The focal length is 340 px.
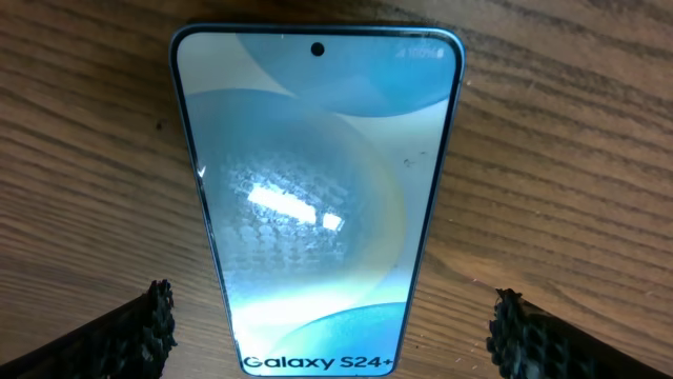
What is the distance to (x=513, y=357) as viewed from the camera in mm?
87

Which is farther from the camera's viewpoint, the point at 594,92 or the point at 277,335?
the point at 277,335

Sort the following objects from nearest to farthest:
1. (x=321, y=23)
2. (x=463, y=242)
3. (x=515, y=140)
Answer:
(x=321, y=23), (x=515, y=140), (x=463, y=242)

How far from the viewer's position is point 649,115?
0.107m

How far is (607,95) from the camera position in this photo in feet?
0.339

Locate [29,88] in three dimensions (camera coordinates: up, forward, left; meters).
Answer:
(0.029, 0.097, 0.088)

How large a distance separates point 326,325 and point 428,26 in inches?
4.66

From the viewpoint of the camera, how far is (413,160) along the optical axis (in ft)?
0.336

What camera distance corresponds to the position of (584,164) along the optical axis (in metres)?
0.116

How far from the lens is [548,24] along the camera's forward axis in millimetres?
92

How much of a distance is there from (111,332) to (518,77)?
12.2 centimetres

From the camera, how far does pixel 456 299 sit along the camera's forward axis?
0.152m

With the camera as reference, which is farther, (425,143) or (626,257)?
(626,257)

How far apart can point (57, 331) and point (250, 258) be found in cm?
11.0

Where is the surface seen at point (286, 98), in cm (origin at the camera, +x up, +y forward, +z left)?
(2.4, 9.2, 1.4)

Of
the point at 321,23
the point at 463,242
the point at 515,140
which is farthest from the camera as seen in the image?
the point at 463,242

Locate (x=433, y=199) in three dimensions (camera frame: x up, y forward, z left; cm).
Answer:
(-0.3, 11.3, -3.2)

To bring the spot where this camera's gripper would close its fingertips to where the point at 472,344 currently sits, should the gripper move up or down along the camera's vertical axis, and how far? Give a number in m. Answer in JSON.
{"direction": "down", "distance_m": 0.044}

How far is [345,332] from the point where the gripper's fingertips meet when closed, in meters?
0.059

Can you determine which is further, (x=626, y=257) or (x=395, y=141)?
(x=626, y=257)

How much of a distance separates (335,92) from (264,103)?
2.0 centimetres

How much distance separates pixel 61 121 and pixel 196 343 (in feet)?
0.373

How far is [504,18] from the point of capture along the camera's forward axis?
91mm

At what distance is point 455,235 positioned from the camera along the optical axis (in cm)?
13.1

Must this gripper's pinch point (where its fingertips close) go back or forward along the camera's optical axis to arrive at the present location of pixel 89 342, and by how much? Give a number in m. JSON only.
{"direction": "back", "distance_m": 0.030}

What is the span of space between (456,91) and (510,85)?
0.070 ft

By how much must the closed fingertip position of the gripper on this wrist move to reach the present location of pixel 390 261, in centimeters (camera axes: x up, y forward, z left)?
(0.8, 3.0, -2.0)
